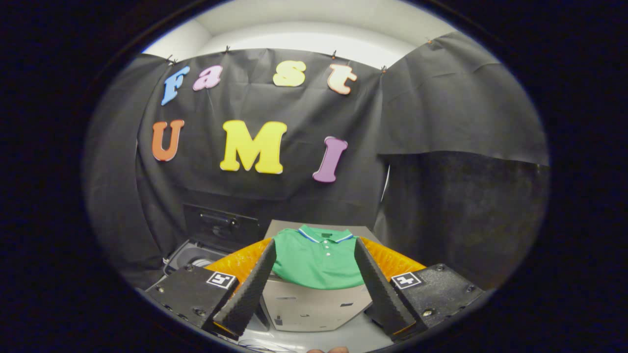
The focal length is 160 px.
quick q: the green polo shirt at column 316, row 260 farther from cam than the spot at pixel column 259, row 186? (yes/no)
No

Depth of the spot at pixel column 215, row 199 from the viewer? Answer in inches. Tell me briefly.
Looks like 31.7 inches.

I'm wondering how far the green polo shirt at column 316, row 260 is from the spot at pixel column 298, row 161. Answer in inches. Tell me briefly.
Somewhere around 25.3 inches.

Give me the range from the camera to the spot at pixel column 279, row 152. Answer in inches. Tell me briefly.
Its depth is about 33.0 inches.

Distance of the spot at pixel column 365, row 115 relative to the spot at pixel column 415, row 174? Answer in inches. Tell me briefly.
roughly 20.5 inches

